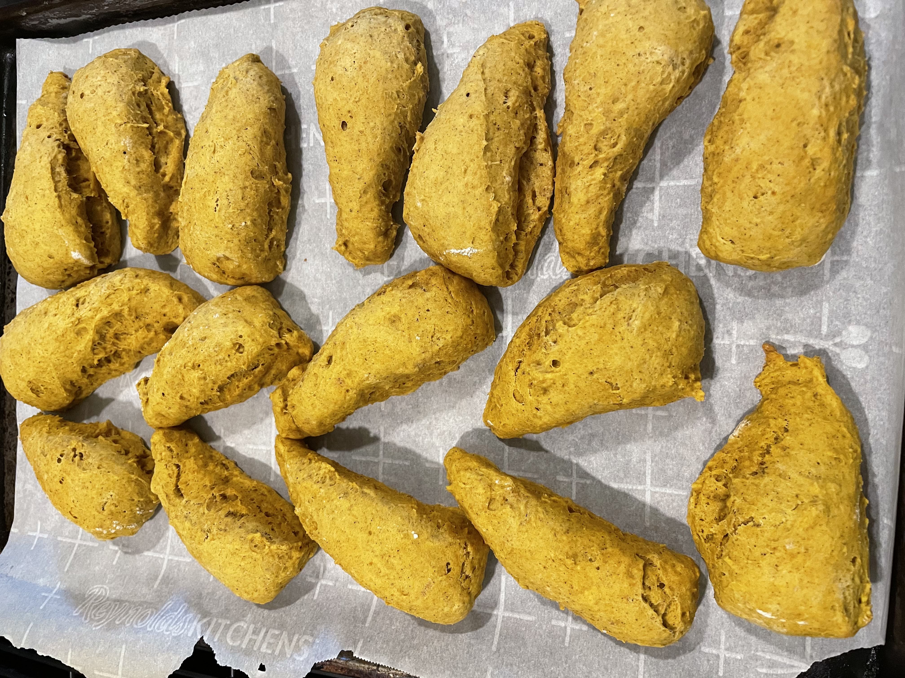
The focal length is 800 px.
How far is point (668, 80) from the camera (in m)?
0.279
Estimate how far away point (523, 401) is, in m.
0.296
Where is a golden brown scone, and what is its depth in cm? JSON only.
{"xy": [788, 509], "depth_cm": 26.7}
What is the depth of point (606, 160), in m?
0.289
